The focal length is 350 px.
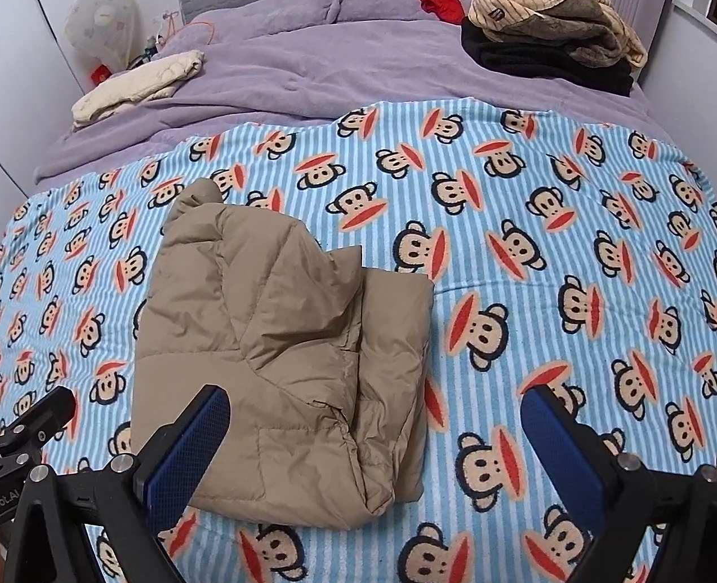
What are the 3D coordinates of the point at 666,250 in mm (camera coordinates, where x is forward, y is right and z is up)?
(381, 482, 64)

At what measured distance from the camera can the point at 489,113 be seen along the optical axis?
1.673 ft

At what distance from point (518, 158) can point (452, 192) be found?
0.141m

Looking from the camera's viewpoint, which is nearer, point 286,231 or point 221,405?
point 221,405

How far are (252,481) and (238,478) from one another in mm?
11

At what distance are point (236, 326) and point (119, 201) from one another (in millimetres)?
522

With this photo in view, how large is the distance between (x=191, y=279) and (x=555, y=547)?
17.52 inches

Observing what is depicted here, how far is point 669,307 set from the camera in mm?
341

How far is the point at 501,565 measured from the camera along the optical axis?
23.4 cm

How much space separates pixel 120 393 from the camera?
366mm

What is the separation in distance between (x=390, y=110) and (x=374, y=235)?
26.8cm

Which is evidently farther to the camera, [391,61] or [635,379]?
[391,61]

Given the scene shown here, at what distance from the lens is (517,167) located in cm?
46.4

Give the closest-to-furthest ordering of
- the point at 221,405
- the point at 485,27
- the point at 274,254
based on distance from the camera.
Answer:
the point at 221,405
the point at 274,254
the point at 485,27

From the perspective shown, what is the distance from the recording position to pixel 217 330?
27.7 centimetres

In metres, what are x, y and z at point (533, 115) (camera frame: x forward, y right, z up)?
(0.511, 0.312, 0.320)

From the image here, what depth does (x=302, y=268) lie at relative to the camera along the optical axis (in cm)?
28.1

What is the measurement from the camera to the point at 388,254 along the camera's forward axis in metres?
0.421

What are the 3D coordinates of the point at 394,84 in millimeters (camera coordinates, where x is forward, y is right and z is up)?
(612, 69, 421)

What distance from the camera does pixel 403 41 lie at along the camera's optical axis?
2.353ft

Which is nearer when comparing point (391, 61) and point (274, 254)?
point (274, 254)

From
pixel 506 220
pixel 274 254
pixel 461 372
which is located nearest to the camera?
pixel 274 254

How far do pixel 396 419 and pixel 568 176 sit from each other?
1.510ft
